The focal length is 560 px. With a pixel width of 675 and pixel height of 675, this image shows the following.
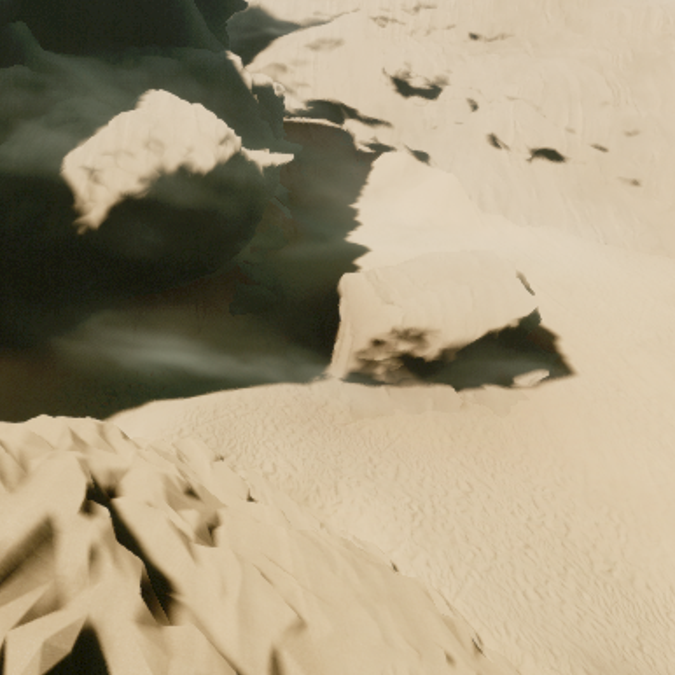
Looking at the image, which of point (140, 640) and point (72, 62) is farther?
point (72, 62)

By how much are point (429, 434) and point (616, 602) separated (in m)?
8.53

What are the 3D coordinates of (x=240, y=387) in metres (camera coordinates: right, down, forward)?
(-4.69, 2.24, 26.47)

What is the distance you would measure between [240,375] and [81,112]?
48.9ft

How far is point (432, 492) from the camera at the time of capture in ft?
71.4

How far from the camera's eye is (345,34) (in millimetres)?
60583

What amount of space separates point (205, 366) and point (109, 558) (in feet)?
71.0

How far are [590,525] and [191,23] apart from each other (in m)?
41.6

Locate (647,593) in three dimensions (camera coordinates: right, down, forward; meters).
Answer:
(9.69, 7.96, 19.93)

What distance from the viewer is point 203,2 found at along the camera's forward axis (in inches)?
1846

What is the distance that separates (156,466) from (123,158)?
16147 millimetres

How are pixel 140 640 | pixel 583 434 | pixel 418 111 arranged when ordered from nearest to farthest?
pixel 140 640 → pixel 583 434 → pixel 418 111

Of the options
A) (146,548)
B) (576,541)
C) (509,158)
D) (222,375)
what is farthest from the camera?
(509,158)

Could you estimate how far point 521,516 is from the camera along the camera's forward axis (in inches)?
849

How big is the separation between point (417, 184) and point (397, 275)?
26227 millimetres

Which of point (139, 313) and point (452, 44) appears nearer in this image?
point (139, 313)

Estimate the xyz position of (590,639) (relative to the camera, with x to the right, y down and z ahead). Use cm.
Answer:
(682, 816, 1728)

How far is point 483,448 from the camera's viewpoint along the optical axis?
24700 mm

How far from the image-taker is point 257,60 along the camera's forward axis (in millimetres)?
63065

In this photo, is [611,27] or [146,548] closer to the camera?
[146,548]

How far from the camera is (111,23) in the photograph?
35.4 m

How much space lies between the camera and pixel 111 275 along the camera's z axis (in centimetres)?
2477

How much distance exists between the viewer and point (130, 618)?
590 cm
